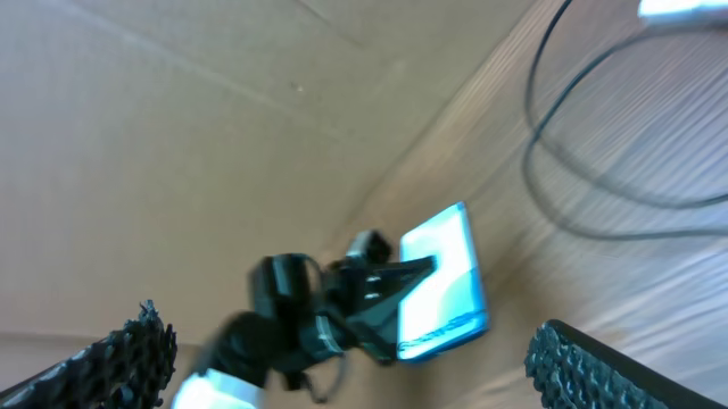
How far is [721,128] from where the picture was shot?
32.6cm

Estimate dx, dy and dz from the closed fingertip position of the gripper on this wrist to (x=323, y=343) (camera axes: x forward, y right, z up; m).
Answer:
(0.262, -0.036, -0.101)

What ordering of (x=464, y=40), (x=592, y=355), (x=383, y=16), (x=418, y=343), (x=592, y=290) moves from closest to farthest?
(x=592, y=355) < (x=418, y=343) < (x=592, y=290) < (x=383, y=16) < (x=464, y=40)

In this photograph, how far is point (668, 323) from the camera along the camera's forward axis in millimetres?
323

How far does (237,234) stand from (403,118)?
36.0cm

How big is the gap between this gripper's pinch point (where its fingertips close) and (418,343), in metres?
0.21

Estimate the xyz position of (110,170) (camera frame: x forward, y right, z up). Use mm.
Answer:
(519, -354, 46)

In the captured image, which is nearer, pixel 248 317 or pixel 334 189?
pixel 248 317

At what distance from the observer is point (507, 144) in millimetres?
496

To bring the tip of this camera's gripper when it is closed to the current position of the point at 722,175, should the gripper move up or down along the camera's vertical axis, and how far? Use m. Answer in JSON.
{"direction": "up", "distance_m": 0.059}

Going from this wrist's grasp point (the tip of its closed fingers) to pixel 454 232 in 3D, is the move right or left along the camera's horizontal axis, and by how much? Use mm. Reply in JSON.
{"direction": "right", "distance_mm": 84}

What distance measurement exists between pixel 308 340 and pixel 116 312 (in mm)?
577

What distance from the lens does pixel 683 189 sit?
13.26 inches

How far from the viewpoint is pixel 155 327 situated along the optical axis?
85mm

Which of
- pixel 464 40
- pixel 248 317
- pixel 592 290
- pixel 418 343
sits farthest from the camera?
pixel 464 40

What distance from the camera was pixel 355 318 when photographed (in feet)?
1.08

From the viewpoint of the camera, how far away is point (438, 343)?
0.27 m

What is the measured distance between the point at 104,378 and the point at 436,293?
264mm

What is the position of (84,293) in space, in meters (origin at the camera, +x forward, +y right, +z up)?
(0.670, -0.506, -0.166)

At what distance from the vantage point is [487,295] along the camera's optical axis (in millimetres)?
465

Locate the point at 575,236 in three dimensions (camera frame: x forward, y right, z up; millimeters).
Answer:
(400, 234, -37)

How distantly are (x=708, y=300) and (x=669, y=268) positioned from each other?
0.04m

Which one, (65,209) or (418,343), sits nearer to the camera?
(418,343)

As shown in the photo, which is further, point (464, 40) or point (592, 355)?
point (464, 40)

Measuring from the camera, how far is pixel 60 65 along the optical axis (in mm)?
415

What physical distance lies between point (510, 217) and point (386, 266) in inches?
8.22

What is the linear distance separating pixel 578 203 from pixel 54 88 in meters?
0.62
